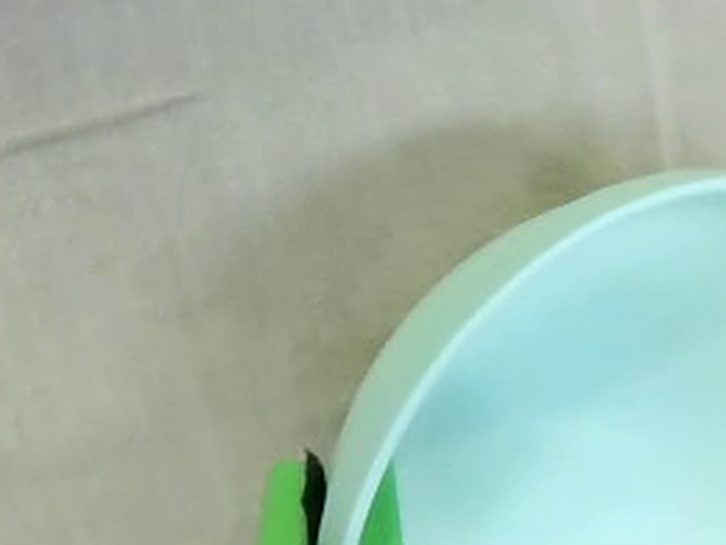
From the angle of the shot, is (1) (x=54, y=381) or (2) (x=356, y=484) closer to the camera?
(2) (x=356, y=484)

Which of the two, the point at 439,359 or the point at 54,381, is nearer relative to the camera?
the point at 439,359

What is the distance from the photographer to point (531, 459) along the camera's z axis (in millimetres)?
167

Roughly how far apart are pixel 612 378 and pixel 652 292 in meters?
0.017

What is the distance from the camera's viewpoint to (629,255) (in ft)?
0.503

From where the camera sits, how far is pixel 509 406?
163mm

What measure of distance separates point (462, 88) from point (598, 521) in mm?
80

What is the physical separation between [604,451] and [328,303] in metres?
0.055

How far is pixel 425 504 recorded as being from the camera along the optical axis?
0.159 meters

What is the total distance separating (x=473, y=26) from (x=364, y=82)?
0.075 ft

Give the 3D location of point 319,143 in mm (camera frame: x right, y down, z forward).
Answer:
(-7, -22, 170)

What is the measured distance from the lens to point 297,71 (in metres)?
0.166

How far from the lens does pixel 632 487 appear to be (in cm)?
17.2

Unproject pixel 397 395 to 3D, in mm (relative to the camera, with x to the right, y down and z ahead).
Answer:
(5, 16, 128)

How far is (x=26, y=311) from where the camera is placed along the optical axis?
6.35 inches

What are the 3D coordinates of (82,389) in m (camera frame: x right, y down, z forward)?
(-0.047, 0.021, 0.168)

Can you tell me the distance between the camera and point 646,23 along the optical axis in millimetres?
187

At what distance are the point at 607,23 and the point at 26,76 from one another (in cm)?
10.6

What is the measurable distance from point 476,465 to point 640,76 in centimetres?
8.1

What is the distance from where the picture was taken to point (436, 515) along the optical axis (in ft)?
0.525
